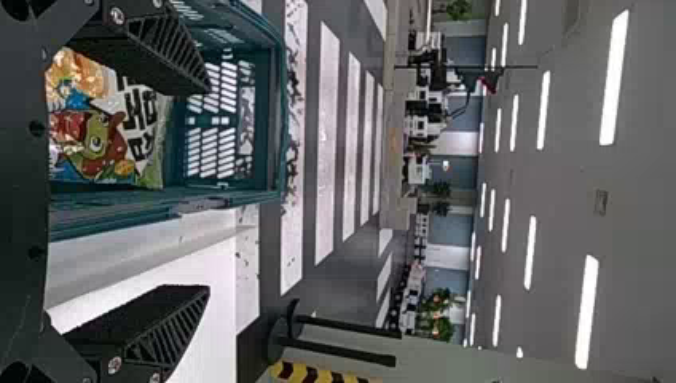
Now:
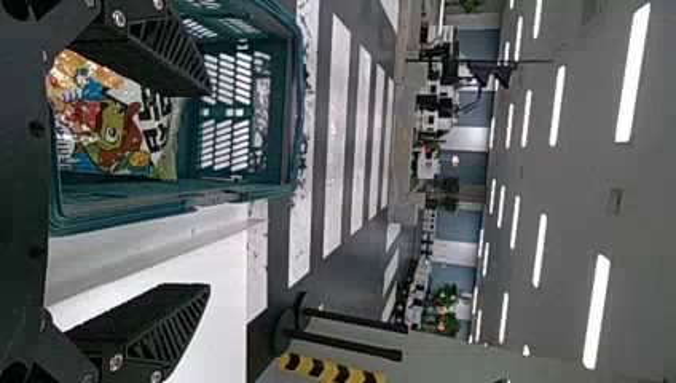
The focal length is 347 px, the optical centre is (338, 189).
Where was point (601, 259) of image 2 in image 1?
[590, 259]
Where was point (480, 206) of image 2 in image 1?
[471, 210]
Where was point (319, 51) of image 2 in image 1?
[308, 58]
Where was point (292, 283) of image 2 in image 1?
[285, 290]
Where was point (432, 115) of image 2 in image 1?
[422, 121]
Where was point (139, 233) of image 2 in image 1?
[125, 242]
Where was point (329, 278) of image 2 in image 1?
[322, 285]
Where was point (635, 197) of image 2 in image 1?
[620, 198]
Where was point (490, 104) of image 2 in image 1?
[478, 109]
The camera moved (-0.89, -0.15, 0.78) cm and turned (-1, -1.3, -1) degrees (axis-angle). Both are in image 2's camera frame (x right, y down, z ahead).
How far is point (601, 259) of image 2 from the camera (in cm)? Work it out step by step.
Same point in image 1: (590, 259)
Lens distortion: small
With the camera's turn undone = (590, 259) rotated by (1, 1.3, 1) degrees = (600, 258)
Disparity in x = 600 - 601 = -1 px, too small to triangulate
Depth by eye: about 351.5 cm
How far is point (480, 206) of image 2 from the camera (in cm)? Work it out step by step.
Same point in image 1: (471, 210)
Lens distortion: small
With the camera's turn undone = (471, 210) rotated by (1, 1.3, 1) degrees = (480, 206)
Disparity in x = 480 - 480 = 0 px, too small to triangulate
Depth by eye: about 1361.4 cm
